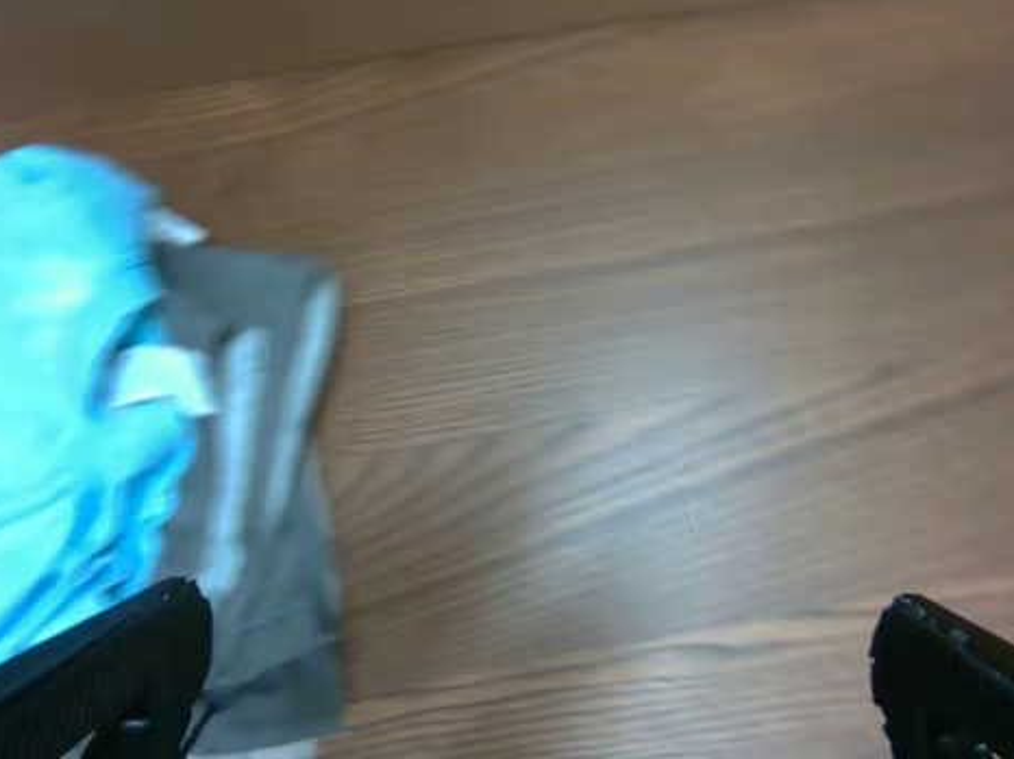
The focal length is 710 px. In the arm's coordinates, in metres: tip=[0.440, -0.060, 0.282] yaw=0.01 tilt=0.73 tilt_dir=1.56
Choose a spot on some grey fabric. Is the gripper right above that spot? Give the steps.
Grey fabric: pixel (251, 301)
Spot straight below the gripper: (535, 581)
Gap right in the image ≈ -0.129 m
Gap up in the image ≈ 0.121 m
Image right, in the arm's axes = (cos(yaw), sin(yaw)) = (cos(0.01), sin(0.01)) = (1.000, 0.010)
Image up, in the arm's axes = (-sin(yaw), cos(yaw)) = (-0.010, 1.000)
Move = gap right × image right + gap up × image up = -0.129 × (1.000, 0.010) + 0.121 × (-0.010, 1.000) = (-0.130, 0.120) m
Goal = tip + move = (0.440, -0.060) + (-0.130, 0.120) = (0.310, 0.060) m
Distance to move = √((-0.130)² + 0.120²) = 0.177 m
Lined up (within 0.02 m)? 0.177 ≥ 0.02, so no
